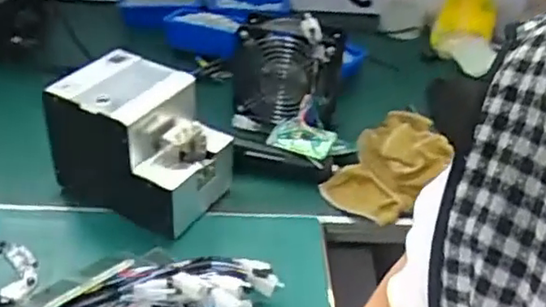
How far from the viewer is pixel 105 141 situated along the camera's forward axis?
691 mm

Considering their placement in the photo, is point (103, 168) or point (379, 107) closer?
point (103, 168)

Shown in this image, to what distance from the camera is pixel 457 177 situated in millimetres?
292

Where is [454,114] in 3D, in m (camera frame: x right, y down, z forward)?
(0.292, -0.063, 1.016)

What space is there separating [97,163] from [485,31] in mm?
773

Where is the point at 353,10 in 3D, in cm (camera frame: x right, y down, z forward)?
(16.8, -29.9, 131.9)

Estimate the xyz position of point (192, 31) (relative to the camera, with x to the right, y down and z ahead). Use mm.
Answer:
(-134, -203, 1050)

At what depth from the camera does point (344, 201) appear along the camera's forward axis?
79.7 cm

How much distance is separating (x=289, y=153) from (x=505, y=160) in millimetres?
577

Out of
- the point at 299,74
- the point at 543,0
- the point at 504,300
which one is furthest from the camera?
the point at 543,0

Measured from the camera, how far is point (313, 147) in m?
0.838

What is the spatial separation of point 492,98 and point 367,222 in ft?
1.699

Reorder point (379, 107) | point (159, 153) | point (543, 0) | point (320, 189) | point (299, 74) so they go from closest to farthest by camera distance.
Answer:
1. point (159, 153)
2. point (320, 189)
3. point (299, 74)
4. point (379, 107)
5. point (543, 0)

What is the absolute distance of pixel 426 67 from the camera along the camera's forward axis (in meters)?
1.115

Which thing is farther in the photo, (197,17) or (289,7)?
(289,7)

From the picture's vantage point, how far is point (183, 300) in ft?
2.009

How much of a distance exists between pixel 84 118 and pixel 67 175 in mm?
106

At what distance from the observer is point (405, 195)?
791 mm

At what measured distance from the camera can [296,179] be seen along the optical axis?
0.827 meters

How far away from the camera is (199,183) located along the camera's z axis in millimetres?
735

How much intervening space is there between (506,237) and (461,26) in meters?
0.936

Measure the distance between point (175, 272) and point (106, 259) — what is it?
10.7 centimetres

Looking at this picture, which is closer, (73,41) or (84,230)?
(84,230)
